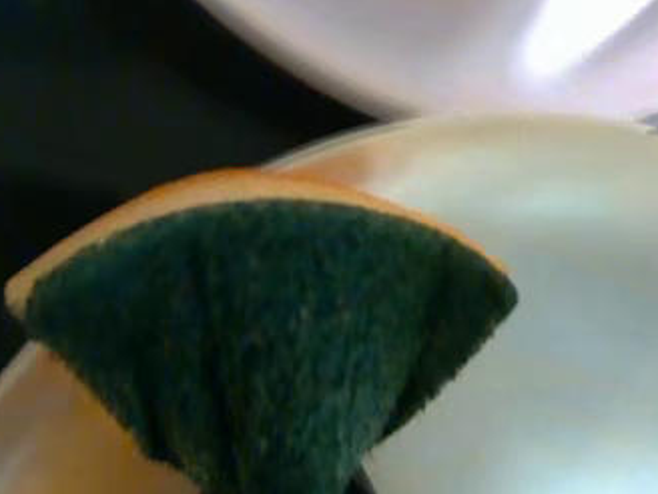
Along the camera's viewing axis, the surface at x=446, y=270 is 0.078 m out.
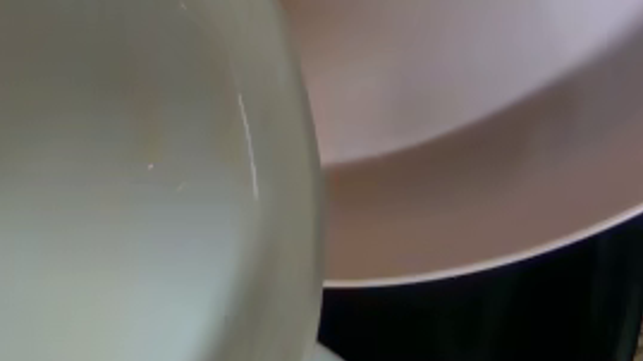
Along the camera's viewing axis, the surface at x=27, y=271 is 0.145 m out.
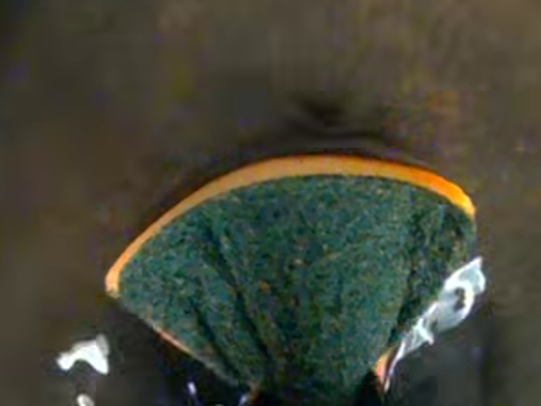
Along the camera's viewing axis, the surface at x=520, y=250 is 0.104 m out.
